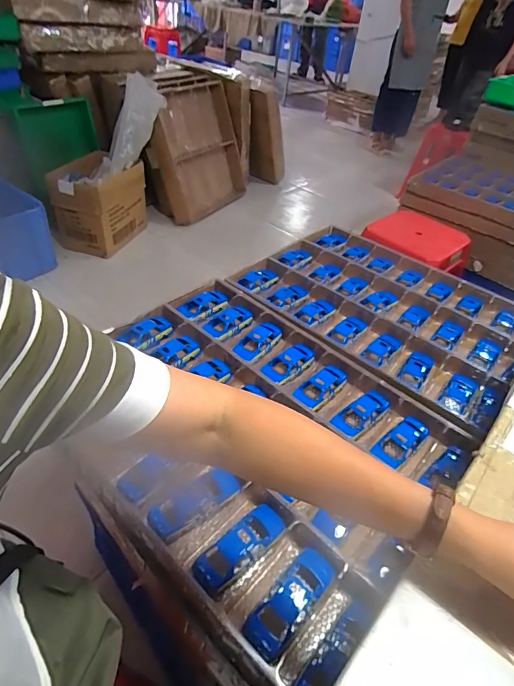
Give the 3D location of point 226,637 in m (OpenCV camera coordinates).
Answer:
(-0.034, 0.327, 0.453)

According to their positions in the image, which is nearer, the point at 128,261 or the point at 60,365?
the point at 60,365

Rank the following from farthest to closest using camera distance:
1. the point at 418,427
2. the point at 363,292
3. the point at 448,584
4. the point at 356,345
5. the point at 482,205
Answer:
the point at 482,205 → the point at 363,292 → the point at 356,345 → the point at 418,427 → the point at 448,584

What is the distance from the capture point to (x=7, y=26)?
1.737 m

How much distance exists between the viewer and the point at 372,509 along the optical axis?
0.308 metres

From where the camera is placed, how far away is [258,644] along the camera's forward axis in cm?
43.8

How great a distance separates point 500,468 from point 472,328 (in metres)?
0.549

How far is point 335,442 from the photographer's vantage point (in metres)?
0.324

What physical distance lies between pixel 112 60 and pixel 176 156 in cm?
55.5

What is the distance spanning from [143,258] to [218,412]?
6.066 feet

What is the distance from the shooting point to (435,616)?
29.2cm

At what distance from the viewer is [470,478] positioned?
383 millimetres

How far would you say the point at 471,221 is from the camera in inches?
56.96

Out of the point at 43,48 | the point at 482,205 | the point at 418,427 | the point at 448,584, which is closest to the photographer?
the point at 448,584

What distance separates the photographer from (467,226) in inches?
57.68

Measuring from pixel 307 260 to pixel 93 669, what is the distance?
91.2cm

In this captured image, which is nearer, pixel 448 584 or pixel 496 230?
pixel 448 584

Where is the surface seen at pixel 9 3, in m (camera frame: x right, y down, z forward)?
(-1.093, -1.500, 1.804)

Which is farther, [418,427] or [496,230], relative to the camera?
[496,230]

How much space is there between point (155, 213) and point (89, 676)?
2187 mm

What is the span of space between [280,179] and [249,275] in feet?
6.716

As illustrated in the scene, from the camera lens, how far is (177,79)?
2.215 m

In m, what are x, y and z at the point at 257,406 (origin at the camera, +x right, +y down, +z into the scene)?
(0.000, 0.052, 0.335)
